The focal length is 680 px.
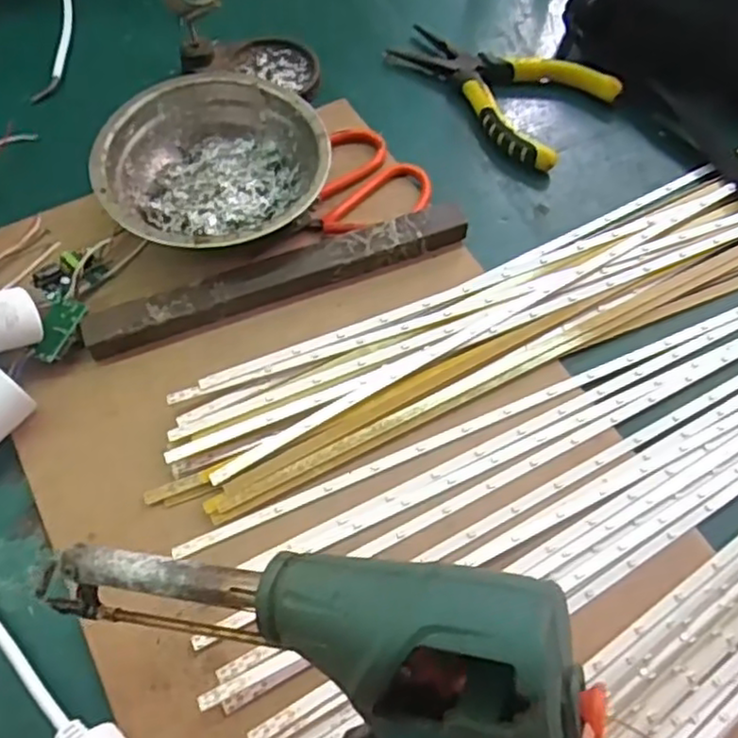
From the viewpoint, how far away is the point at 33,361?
346 millimetres

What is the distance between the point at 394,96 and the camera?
466mm

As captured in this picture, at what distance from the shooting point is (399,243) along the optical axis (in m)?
0.38

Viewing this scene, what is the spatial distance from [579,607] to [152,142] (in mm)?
344

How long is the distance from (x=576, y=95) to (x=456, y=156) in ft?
0.33

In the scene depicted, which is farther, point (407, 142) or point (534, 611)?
point (407, 142)

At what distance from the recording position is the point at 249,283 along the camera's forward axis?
36.7 centimetres

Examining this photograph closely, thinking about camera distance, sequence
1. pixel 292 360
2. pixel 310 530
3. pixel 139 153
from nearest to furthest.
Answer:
1. pixel 310 530
2. pixel 292 360
3. pixel 139 153

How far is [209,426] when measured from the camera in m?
0.33

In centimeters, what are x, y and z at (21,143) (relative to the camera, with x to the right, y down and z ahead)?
(-21.8, -14.1, 42.9)

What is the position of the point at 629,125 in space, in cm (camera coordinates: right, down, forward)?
(17.2, -16.0, 44.9)

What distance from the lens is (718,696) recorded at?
0.29m

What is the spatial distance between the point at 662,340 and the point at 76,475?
31.1 centimetres

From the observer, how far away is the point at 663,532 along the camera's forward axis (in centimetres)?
32.1

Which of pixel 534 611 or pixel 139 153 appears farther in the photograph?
pixel 139 153

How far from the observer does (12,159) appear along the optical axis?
42.7 cm

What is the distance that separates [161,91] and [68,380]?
17.8 centimetres

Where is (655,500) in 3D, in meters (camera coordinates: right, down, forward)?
(0.137, 0.063, 0.327)

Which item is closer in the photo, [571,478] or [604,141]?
[571,478]

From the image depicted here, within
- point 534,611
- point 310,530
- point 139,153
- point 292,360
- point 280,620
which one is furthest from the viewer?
point 139,153

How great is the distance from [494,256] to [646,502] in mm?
161

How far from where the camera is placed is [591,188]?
1.388ft

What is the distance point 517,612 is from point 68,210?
0.35 meters
